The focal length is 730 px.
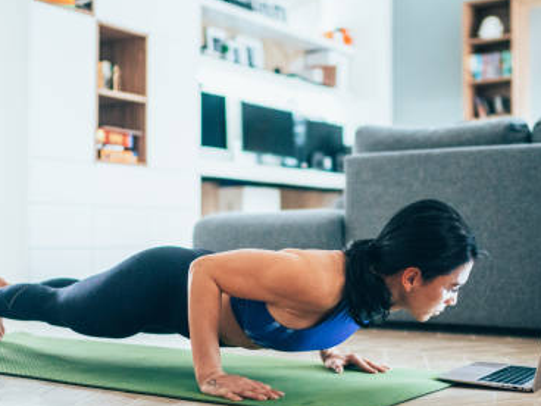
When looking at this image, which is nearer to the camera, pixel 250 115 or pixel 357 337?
pixel 357 337

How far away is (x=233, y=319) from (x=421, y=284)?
507 millimetres

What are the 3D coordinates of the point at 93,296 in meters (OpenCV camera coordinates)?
(-0.47, 0.25, 1.97)

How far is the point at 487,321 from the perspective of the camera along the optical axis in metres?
2.92

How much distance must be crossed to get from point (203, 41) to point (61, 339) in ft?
12.5

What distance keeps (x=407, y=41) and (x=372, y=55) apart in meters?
0.50

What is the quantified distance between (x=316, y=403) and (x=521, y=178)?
166cm

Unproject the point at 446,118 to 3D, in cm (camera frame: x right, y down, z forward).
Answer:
(177, -85, 736)

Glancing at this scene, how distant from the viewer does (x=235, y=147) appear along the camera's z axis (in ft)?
20.1

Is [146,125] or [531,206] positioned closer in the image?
[531,206]

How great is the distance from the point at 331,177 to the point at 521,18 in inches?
89.9

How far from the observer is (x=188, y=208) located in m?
5.06

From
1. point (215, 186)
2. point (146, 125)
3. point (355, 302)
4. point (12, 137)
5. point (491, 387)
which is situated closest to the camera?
point (355, 302)

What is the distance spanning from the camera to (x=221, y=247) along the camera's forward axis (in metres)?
3.48

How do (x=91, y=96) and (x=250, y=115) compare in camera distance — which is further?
(x=250, y=115)

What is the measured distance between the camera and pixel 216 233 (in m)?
3.50

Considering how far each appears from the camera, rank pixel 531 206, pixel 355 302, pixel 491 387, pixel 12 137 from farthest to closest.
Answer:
1. pixel 12 137
2. pixel 531 206
3. pixel 491 387
4. pixel 355 302

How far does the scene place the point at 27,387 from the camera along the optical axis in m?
1.86

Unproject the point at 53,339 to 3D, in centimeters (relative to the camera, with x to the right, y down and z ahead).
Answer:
(-83, 52, 282)

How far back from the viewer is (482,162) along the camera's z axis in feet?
9.67

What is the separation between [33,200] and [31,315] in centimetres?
202

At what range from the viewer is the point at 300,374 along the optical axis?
79.4 inches

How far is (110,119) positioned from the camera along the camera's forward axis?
4911 millimetres
